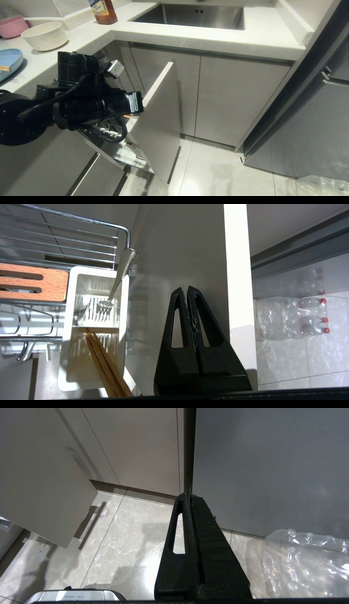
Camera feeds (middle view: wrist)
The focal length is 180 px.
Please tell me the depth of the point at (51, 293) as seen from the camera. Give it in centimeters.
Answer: 25.8 centimeters
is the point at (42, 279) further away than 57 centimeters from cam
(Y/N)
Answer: N
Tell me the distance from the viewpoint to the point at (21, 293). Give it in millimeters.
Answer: 243 millimeters
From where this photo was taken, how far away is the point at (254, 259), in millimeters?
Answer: 684 millimeters
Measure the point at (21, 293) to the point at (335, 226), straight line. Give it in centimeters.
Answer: 67.5 centimeters
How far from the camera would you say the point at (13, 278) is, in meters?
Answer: 0.242 meters
